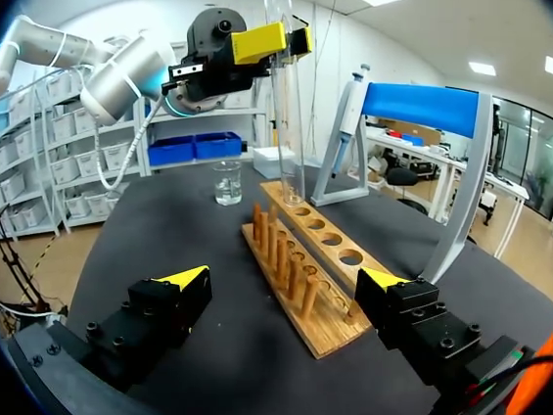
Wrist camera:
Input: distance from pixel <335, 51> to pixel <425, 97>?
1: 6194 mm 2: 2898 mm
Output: 2
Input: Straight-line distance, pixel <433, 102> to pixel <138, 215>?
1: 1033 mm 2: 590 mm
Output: 2
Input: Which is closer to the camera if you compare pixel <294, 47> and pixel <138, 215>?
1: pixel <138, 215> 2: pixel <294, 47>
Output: 2
